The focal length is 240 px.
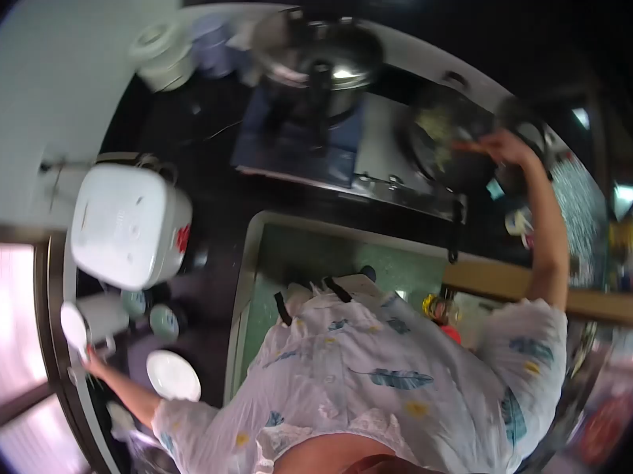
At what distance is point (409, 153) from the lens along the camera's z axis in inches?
28.75

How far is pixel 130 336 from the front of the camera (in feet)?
2.44

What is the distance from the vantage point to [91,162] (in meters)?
0.54

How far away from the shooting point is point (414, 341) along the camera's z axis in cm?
25.8

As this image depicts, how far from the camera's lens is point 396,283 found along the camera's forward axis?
1.63 meters

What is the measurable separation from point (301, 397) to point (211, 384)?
0.58 meters

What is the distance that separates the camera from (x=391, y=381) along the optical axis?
213 millimetres

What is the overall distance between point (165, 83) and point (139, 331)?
95.1 centimetres

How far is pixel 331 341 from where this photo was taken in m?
0.33

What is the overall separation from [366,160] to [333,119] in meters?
0.19

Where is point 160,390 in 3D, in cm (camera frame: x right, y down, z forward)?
(-52.8, 53.0, 57.9)

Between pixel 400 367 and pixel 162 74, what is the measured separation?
39.89 inches

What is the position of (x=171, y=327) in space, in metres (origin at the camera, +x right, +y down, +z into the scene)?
(-0.419, 0.265, 0.583)

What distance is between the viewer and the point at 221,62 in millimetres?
605

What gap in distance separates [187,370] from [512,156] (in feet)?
3.37

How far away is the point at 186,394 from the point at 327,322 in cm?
60.4

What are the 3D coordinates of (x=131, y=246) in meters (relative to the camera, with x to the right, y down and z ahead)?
(-0.417, 0.024, 0.435)

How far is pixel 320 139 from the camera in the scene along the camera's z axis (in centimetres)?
39.5
